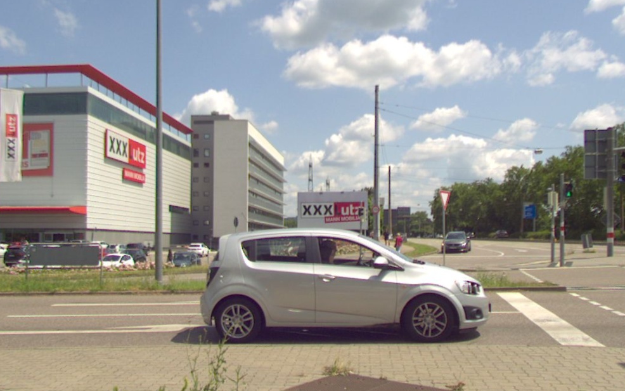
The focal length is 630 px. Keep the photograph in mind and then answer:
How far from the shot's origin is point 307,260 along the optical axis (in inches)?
326

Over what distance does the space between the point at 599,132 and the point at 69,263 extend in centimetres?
2648

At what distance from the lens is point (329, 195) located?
72.0 m

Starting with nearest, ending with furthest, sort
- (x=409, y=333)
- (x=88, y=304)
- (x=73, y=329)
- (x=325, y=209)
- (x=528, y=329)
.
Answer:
(x=409, y=333)
(x=528, y=329)
(x=73, y=329)
(x=88, y=304)
(x=325, y=209)

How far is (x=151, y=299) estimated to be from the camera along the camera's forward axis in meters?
14.5

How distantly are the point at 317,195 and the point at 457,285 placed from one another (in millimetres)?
64100

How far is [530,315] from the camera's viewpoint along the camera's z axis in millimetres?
10672

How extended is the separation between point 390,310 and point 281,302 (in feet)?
4.66

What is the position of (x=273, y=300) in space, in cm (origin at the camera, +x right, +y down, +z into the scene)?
(-51, 134, 823)

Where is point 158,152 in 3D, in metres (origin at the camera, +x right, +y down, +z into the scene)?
(-3.92, -1.05, 15.98)

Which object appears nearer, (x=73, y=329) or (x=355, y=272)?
(x=355, y=272)

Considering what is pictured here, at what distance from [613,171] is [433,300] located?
2725 cm

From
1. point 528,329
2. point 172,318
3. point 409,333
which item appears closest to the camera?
point 409,333

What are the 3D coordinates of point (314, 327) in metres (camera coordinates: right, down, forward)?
(0.02, 1.66, 8.15)

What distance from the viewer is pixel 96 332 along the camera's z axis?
968cm

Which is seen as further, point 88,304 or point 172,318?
point 88,304

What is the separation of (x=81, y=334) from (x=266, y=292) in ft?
11.1

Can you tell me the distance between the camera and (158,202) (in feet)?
52.2

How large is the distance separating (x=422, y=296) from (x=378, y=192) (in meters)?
38.1

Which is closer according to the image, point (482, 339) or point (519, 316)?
point (482, 339)

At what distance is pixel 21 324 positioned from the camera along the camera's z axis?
1095 centimetres

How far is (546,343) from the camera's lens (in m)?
8.09

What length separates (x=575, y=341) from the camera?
8145 millimetres
